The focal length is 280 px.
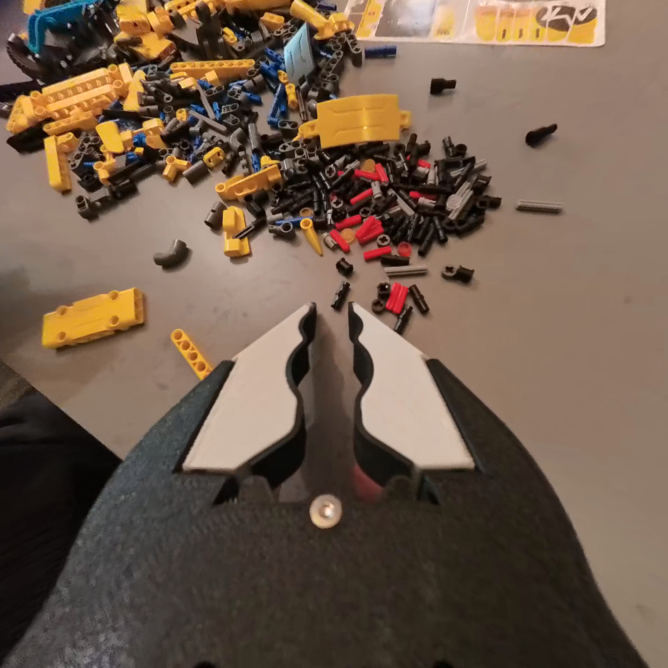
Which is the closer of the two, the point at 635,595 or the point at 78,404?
the point at 635,595

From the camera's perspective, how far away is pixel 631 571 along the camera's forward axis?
0.360 ft

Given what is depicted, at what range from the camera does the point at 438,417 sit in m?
0.075

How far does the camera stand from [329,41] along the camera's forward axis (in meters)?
0.214

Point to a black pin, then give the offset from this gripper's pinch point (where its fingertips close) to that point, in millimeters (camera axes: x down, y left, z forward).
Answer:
(340, 295), offset (-7, -4, 1)

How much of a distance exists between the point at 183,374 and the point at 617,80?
326 millimetres

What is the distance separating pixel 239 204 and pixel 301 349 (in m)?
0.135

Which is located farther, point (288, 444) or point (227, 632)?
point (288, 444)

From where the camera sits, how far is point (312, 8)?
0.223 metres

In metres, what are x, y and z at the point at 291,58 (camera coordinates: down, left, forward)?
(-0.198, 0.030, 0.202)

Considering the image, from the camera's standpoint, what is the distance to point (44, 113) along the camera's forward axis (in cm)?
22.2

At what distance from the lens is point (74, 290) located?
18.0 cm

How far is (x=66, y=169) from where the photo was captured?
0.693 feet

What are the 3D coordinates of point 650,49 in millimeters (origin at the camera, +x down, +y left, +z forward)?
(-189, -210, 186)

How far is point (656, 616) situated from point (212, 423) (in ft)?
0.579

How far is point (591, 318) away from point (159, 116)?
0.317m

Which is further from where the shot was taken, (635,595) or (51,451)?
(51,451)

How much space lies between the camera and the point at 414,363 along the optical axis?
0.095 m
